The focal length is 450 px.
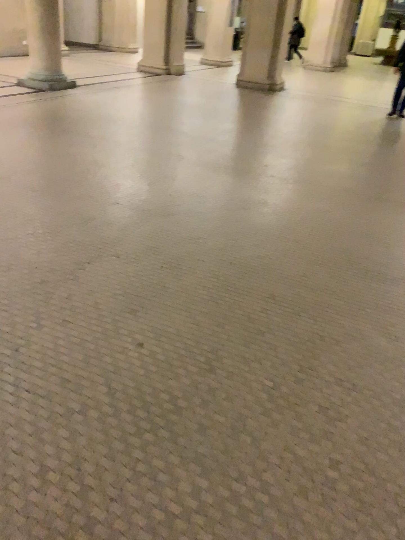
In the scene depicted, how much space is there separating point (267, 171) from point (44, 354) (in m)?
3.28

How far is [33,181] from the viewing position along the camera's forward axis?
373 cm

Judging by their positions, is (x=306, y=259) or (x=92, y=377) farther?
(x=306, y=259)

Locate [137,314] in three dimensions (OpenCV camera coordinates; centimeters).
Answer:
(-32, 25, 223)

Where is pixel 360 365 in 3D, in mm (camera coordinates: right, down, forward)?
(732, 464, 2061)

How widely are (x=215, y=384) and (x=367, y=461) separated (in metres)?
0.63

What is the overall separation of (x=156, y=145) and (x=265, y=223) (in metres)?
2.14

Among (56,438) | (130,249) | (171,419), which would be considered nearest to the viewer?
(56,438)

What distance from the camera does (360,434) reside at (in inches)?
67.1

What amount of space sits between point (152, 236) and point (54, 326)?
1100 millimetres

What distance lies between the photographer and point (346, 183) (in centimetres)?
445

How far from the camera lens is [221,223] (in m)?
3.31

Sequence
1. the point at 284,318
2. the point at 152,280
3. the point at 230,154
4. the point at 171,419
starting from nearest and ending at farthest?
the point at 171,419 → the point at 284,318 → the point at 152,280 → the point at 230,154

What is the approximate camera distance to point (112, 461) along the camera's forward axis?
1498 millimetres

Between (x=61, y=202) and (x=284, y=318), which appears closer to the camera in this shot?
(x=284, y=318)

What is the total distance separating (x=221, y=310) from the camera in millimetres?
2334

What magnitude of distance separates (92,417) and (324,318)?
1291 millimetres

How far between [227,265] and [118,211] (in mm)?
1052

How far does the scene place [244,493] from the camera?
144cm

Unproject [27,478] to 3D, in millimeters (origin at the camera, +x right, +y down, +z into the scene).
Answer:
(-551, 679, 1417)

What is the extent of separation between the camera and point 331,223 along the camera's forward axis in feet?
11.5

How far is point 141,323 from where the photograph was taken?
218 cm

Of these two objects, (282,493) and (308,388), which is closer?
(282,493)
